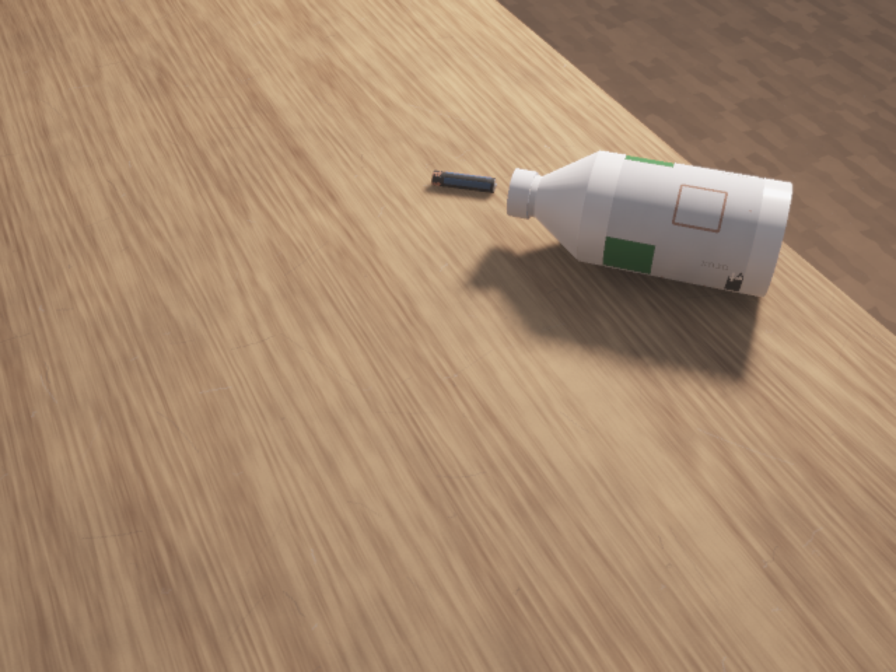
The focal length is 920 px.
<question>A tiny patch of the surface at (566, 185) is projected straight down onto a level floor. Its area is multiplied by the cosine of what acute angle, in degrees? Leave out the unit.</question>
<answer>43</answer>
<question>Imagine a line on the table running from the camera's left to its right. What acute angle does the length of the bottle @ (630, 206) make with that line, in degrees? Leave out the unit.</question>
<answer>18</answer>
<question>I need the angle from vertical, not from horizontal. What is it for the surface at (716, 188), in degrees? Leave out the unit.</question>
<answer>81</answer>
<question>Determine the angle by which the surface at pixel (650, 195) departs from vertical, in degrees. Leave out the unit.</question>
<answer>60</answer>
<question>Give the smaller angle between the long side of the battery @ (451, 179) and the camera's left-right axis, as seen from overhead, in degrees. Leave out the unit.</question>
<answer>13</answer>
